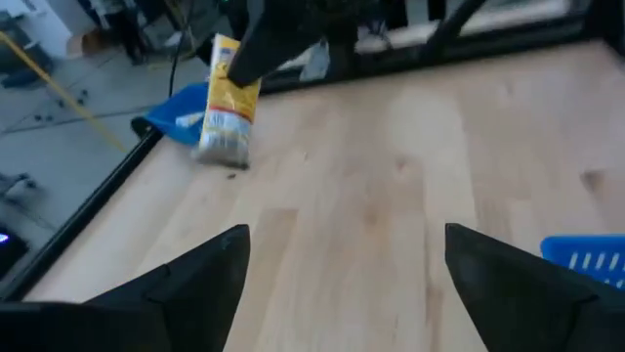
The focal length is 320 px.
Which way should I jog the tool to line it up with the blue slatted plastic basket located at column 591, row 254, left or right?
Right!
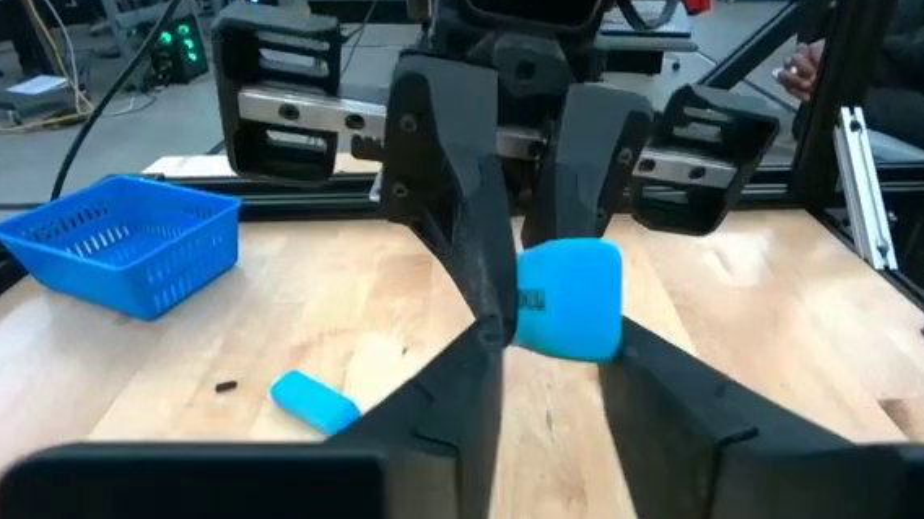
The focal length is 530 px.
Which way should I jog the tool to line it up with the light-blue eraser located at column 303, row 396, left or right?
Left!
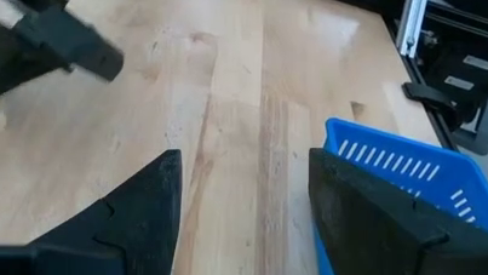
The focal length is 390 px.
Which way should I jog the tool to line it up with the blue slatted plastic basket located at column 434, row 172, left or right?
Right!
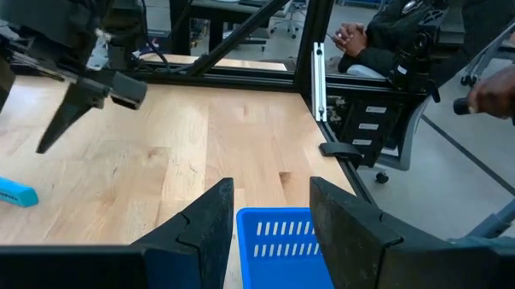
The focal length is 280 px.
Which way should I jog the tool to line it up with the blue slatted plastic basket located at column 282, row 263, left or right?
Right!
